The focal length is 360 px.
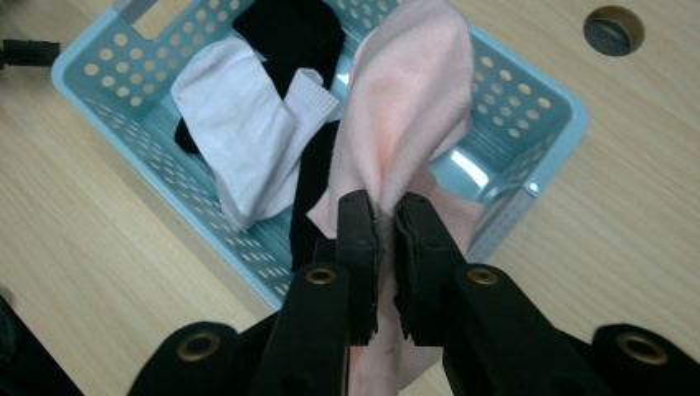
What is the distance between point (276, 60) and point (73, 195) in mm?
215

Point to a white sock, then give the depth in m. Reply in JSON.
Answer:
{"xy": [240, 122], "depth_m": 0.285}

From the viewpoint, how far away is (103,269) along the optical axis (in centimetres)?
29.9

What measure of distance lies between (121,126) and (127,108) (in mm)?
50

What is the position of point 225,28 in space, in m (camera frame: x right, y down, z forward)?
(-0.111, -0.152, 0.321)

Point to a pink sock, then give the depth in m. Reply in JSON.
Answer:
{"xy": [413, 91], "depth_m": 0.105}

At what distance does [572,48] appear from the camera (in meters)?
0.306

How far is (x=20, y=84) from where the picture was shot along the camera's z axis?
1.115ft

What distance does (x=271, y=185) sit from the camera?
276 mm

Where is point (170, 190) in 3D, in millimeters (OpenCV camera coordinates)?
(-110, -4, 221)

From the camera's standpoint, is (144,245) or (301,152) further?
(144,245)

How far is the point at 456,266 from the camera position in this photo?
0.075 m

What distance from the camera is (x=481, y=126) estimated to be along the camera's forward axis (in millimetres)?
290

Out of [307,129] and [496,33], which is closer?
[307,129]

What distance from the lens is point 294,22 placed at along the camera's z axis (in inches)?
12.48

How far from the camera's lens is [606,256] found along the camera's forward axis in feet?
0.894

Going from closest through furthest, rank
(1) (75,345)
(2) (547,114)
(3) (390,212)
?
(3) (390,212), (2) (547,114), (1) (75,345)

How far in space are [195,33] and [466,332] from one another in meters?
0.326

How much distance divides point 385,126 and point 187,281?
0.249 meters
